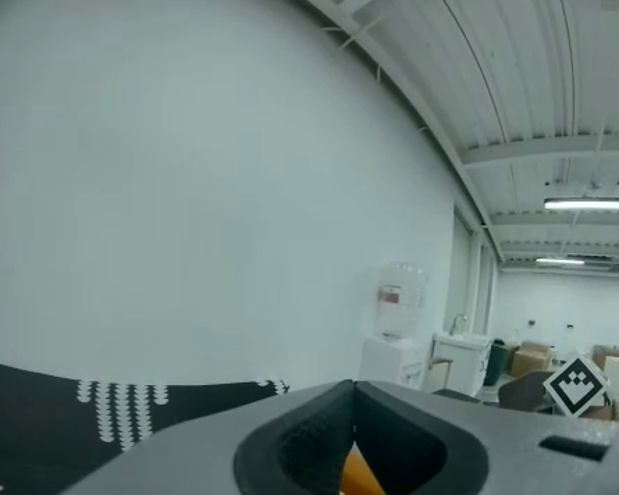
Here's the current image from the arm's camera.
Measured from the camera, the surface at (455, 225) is 102.1 inches away.
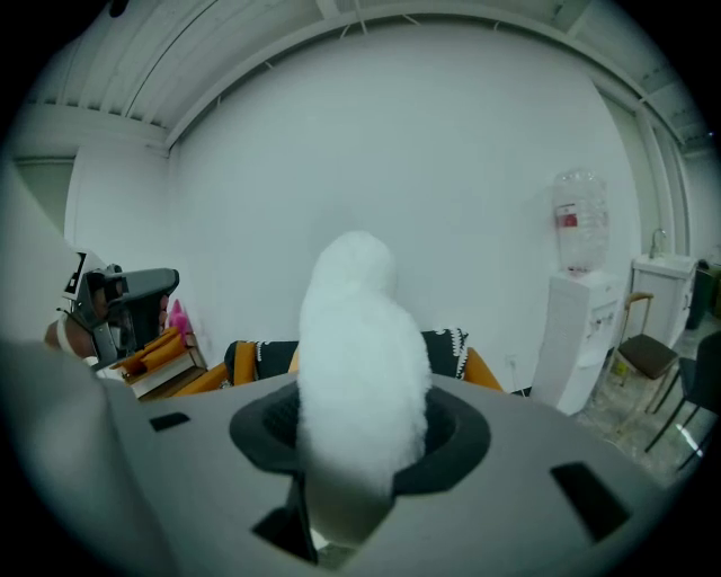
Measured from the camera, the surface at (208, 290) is 42.8 inches away.
